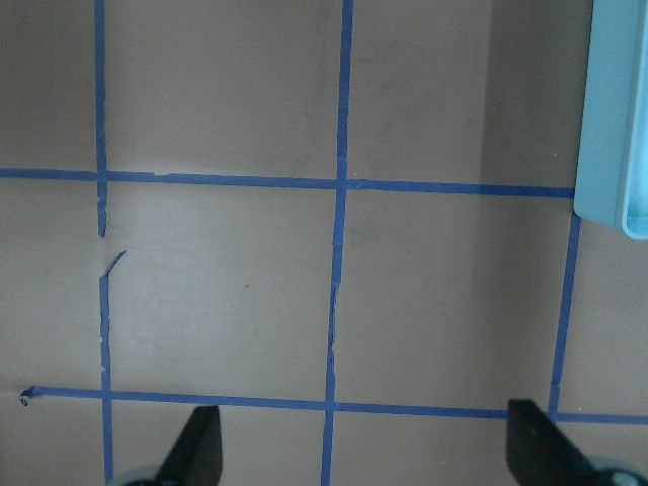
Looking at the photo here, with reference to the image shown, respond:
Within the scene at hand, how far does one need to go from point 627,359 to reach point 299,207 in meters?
0.39

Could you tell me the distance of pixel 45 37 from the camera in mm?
465

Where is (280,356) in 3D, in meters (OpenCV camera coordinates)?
(-0.053, 0.127, 0.508)

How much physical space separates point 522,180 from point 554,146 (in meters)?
0.04

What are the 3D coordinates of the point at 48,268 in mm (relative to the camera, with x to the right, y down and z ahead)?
(-303, 31, 501)

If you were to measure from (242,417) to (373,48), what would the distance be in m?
0.41

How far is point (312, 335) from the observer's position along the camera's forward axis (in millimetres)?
503

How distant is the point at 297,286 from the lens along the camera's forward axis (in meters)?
0.50

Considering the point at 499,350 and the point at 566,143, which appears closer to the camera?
the point at 566,143

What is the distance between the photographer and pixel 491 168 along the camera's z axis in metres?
0.47

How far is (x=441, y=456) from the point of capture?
51.9 cm

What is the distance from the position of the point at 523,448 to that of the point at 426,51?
0.41 meters

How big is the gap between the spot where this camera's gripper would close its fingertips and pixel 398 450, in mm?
405

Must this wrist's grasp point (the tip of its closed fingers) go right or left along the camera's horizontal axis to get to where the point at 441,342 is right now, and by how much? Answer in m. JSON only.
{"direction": "right", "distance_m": 0.109}

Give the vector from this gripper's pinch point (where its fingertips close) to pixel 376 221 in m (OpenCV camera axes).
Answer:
(0.037, -0.079, 0.323)

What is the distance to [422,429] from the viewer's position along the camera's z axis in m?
0.52

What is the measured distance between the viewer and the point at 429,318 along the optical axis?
1.629 ft

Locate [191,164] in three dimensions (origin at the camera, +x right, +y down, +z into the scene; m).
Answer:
(-0.142, -0.077, 0.480)

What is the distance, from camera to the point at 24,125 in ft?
1.57

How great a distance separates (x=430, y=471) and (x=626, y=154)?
381 mm

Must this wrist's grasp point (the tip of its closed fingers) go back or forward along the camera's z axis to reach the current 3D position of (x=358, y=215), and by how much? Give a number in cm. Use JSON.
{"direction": "forward", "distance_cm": 32.3}

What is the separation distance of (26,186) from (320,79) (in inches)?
12.83

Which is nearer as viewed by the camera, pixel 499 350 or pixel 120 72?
pixel 120 72

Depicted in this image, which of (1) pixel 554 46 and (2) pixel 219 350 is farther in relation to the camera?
(2) pixel 219 350

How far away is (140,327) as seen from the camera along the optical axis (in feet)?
1.67
